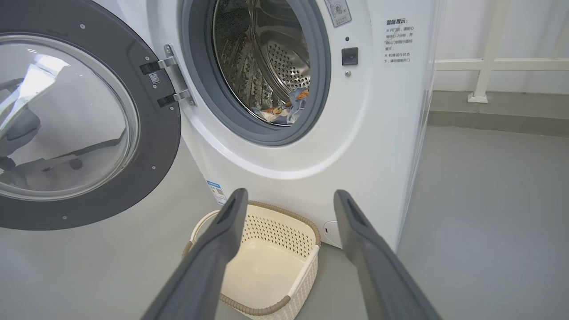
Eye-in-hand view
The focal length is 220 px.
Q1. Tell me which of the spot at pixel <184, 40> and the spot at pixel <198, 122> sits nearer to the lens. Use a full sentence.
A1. Comparing the spot at pixel <184, 40> and the spot at pixel <198, 122>, the smaller distance from the camera belongs to the spot at pixel <184, 40>.

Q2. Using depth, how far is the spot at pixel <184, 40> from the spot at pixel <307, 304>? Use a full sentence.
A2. The spot at pixel <184, 40> and the spot at pixel <307, 304> sit about 0.583 metres from each other.

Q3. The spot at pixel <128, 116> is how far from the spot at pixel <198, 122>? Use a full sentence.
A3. The actual distance between the spot at pixel <198, 122> and the spot at pixel <128, 116> is close to 0.150 metres.

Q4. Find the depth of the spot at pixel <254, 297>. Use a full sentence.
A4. The spot at pixel <254, 297> has a depth from the camera of 0.479 metres.

